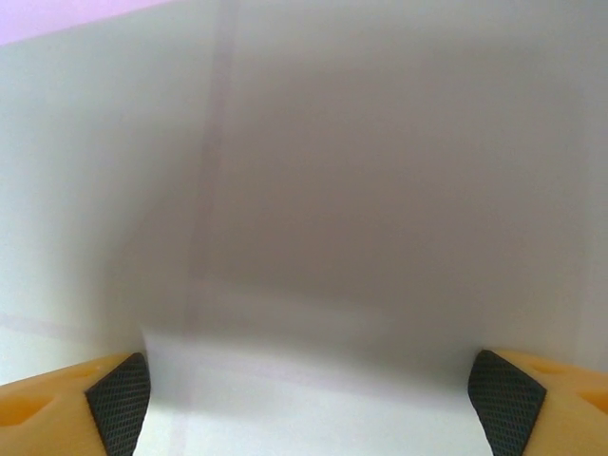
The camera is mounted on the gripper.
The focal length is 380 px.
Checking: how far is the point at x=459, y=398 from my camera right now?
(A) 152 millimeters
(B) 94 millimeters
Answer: B
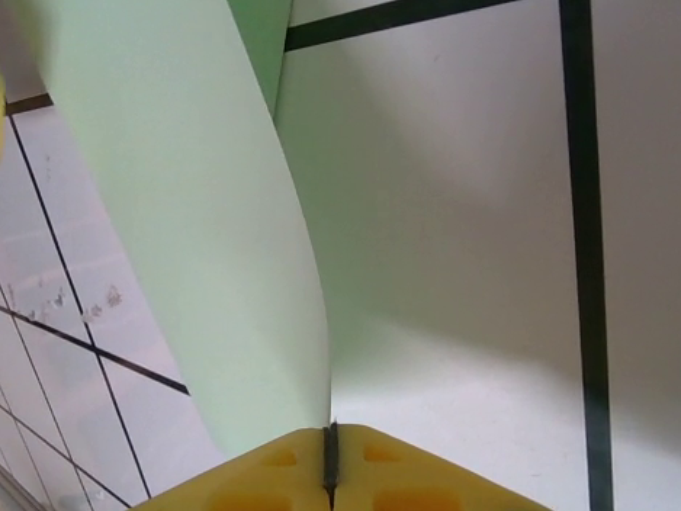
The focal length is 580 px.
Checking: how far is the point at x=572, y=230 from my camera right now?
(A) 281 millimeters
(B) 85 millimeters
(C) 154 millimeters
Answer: B
